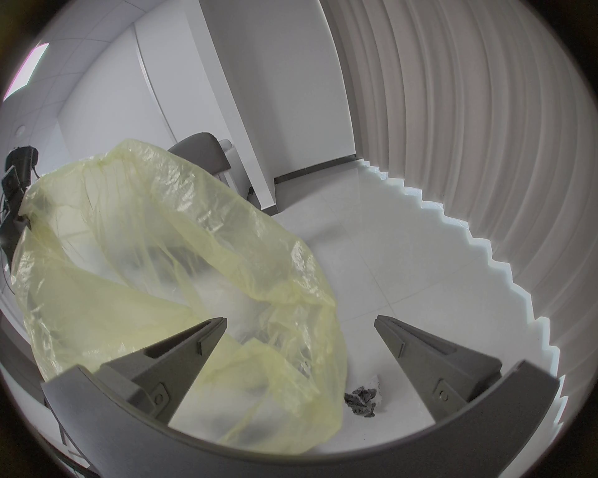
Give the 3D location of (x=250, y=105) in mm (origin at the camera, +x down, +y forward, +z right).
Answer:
(-1423, 1366, -513)

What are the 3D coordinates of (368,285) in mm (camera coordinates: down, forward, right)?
(216, 712, 329)

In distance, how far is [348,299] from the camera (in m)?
0.69

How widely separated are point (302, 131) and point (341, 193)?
2.945ft

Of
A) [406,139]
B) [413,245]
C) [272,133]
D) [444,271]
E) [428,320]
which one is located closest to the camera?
[428,320]

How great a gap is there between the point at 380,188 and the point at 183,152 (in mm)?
1429

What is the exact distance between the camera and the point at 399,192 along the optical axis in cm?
117.9

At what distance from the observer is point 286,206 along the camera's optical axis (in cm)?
147.7

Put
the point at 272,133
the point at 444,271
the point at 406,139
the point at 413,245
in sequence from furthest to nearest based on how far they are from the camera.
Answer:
the point at 272,133
the point at 406,139
the point at 413,245
the point at 444,271

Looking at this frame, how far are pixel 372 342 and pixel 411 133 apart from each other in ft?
4.26

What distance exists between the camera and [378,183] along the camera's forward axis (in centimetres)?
136.4

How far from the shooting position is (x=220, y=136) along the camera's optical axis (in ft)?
4.86

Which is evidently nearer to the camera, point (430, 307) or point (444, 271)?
point (430, 307)

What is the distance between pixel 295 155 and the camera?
69.63 inches

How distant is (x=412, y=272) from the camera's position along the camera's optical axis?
68.3 centimetres

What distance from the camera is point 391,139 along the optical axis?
3.525 ft

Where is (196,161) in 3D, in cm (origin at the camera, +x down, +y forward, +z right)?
(-33.9, 57.7, -43.8)

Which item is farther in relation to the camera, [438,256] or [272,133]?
[272,133]

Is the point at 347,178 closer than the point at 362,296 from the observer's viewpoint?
No

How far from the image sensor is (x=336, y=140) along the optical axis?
1719 mm

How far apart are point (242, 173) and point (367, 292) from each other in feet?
5.40

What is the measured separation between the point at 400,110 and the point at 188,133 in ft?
6.81

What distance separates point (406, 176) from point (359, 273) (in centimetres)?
94.2
